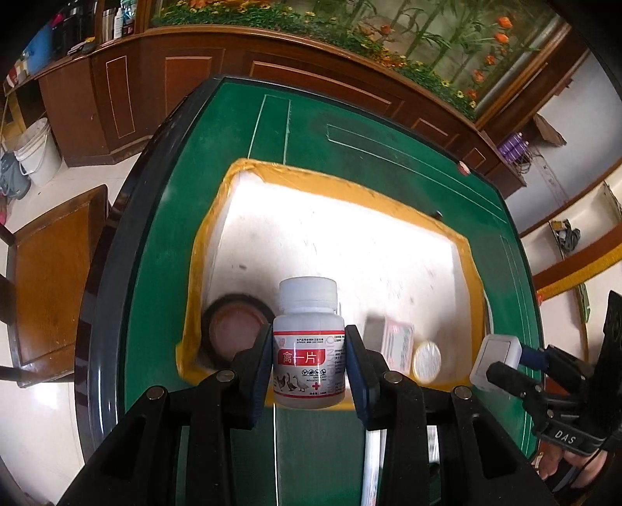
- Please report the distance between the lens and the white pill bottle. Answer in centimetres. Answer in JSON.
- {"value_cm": 9.8}
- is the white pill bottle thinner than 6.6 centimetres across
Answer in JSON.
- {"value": true}
